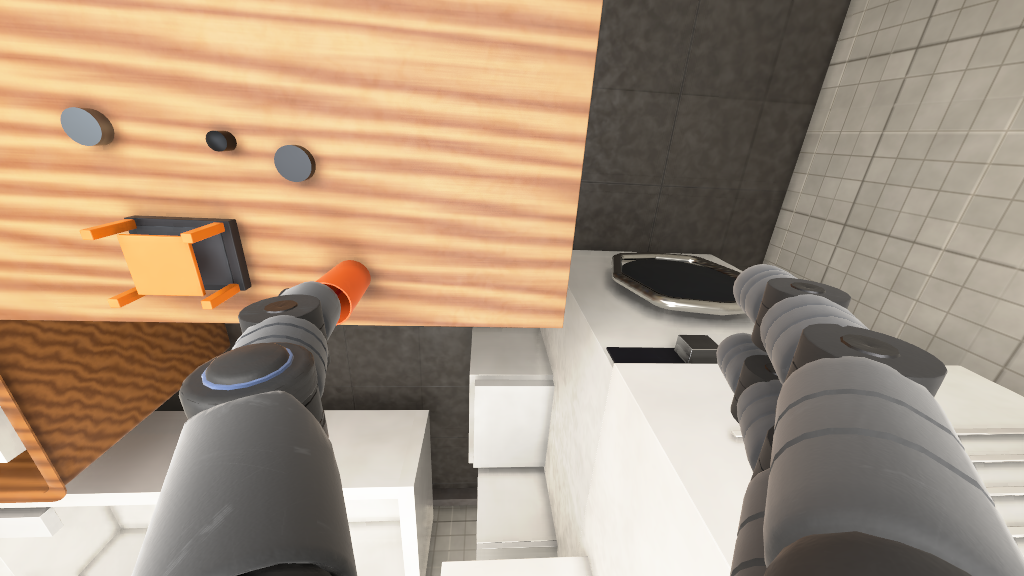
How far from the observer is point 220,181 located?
25.27 inches

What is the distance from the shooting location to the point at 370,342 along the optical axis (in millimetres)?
1664

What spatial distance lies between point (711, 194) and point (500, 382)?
1.142m

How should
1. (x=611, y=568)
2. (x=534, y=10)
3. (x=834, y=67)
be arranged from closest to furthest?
(x=534, y=10), (x=611, y=568), (x=834, y=67)

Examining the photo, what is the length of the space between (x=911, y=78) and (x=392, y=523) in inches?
104.77

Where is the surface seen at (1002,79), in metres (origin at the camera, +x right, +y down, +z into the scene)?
(1.198, -0.509, 0.895)

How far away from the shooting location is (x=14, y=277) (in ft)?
2.236

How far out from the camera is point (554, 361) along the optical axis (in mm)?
1349

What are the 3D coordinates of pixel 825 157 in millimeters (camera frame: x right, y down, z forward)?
(1158, -482, 1353)

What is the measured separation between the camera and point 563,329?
3.990ft

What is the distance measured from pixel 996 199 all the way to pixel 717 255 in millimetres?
773

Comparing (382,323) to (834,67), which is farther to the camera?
(834,67)

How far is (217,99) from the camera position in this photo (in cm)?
59.4

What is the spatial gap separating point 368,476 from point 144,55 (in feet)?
4.300

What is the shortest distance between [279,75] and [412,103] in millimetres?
210

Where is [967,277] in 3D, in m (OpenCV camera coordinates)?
(1.181, -0.027, 0.950)

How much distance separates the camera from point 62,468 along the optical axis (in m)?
0.971

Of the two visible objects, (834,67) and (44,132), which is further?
(834,67)

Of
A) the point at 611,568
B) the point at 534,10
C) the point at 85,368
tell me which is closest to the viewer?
the point at 534,10

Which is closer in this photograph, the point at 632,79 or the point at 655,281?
the point at 655,281

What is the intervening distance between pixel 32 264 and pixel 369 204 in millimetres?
631

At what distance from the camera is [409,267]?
0.727m

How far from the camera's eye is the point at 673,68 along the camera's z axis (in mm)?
1318
